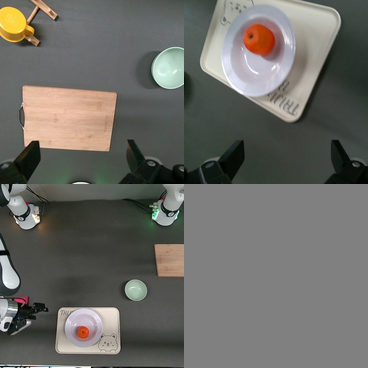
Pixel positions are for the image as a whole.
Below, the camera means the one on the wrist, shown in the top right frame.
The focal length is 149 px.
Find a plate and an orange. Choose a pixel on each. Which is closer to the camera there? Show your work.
Plate: pixel (232, 73), depth ≈ 41.0 cm
Orange: pixel (259, 38), depth ≈ 32.2 cm
Depths: 32.2 < 41.0
Closer: orange
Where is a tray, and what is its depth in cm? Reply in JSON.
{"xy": [316, 42], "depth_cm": 33.0}
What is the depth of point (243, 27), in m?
0.385
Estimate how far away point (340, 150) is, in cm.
12.4
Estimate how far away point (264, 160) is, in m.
0.385
